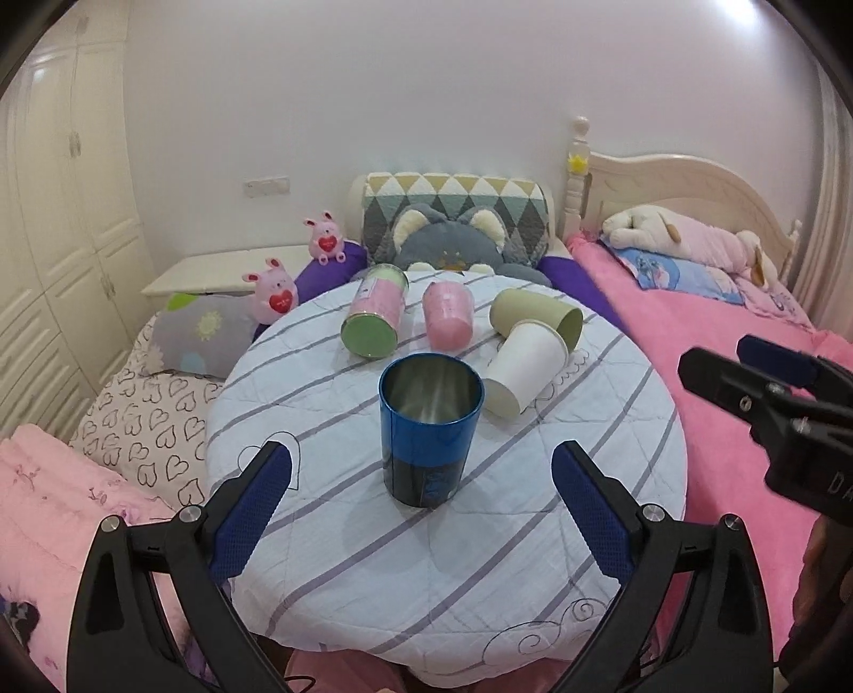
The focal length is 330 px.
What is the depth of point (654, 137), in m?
0.873
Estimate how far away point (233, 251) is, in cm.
139.7
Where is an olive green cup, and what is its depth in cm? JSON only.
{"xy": [513, 306], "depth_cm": 37.8}
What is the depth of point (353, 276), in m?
0.940
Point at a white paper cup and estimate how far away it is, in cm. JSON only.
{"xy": [534, 352], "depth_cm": 30.1}
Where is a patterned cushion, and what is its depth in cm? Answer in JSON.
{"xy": [516, 200], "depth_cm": 103.2}
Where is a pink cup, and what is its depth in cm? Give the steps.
Position in the image: (448, 301)
Endpoints: (424, 316), (473, 316)
Size in pixels = 473 − 424 = 49 px
Actual size ≈ 5.7 cm
Depth = focal length × actual size ÷ size in pixels = 330 × 5.7 ÷ 49 = 38.4 cm
